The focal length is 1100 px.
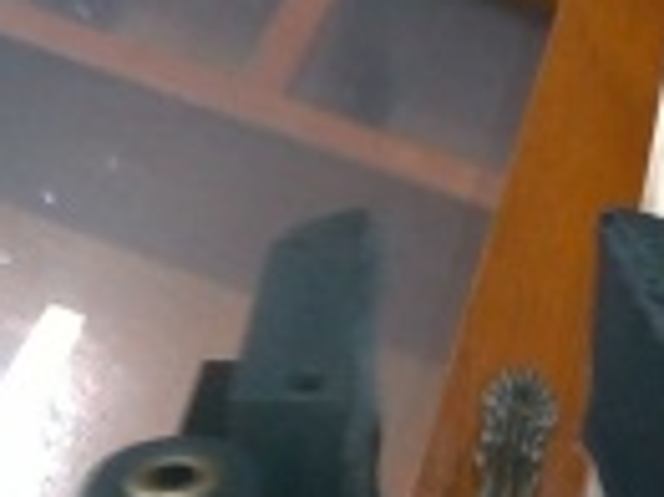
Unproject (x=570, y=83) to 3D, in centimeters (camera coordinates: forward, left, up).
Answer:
(19.4, -4.3, 2.9)

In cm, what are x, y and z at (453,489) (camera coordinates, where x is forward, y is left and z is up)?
(13.4, -1.5, -2.9)

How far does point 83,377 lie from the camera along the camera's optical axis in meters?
0.166

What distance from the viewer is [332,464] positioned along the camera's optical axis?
3.01 inches

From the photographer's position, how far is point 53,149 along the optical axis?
18.6cm

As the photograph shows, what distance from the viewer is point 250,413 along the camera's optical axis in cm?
7.7

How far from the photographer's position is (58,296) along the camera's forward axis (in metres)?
0.173

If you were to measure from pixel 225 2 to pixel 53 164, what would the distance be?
4.7 centimetres

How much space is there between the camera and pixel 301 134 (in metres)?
0.192

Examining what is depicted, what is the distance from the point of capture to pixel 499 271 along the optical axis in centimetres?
16.9

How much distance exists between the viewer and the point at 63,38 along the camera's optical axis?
0.198m

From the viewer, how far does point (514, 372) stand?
0.495 ft

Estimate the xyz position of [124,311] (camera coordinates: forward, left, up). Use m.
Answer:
(0.172, 0.032, -0.010)
